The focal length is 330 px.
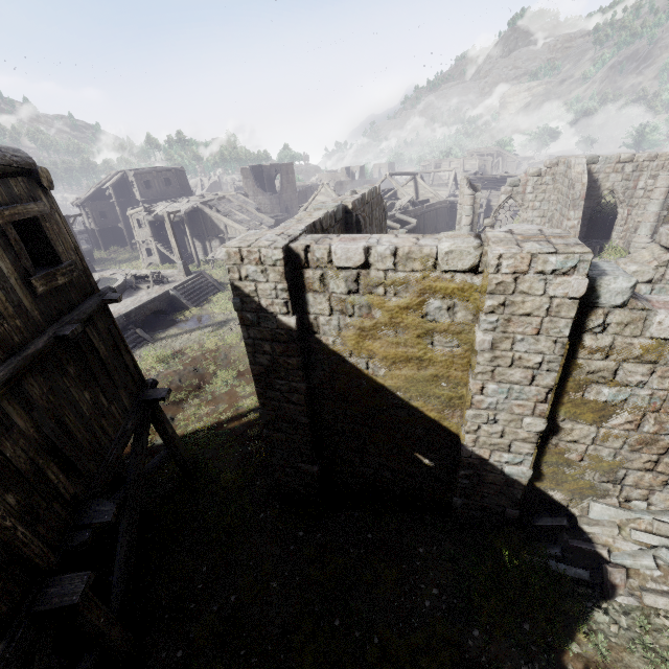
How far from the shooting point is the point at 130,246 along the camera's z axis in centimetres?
4197

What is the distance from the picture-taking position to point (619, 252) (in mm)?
19797

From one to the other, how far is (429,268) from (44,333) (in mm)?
6781

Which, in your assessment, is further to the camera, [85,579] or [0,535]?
[85,579]

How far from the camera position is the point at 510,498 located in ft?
23.5

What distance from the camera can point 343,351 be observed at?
6.99m

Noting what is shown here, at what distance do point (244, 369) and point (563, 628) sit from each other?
15126 mm

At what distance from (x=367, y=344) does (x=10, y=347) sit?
5.89 meters

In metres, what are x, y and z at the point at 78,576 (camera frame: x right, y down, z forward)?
(-3.88, 3.67, 5.08)

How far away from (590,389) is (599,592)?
382 centimetres

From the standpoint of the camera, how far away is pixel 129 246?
138ft

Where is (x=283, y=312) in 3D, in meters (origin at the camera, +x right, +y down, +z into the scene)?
(-1.00, -0.44, 6.61)

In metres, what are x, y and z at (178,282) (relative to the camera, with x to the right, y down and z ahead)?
(-11.46, -3.79, 24.53)

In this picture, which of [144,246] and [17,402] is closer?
[17,402]

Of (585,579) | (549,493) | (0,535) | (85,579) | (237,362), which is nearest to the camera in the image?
(0,535)

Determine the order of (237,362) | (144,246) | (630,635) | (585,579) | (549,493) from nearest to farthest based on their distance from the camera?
(630,635)
(585,579)
(549,493)
(237,362)
(144,246)

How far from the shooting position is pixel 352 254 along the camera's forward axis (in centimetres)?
586

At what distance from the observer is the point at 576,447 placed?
21.3ft

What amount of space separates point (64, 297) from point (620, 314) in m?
9.84

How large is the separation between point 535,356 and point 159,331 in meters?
21.4

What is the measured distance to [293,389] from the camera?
297 inches

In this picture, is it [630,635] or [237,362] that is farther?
[237,362]

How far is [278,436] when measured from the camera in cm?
850
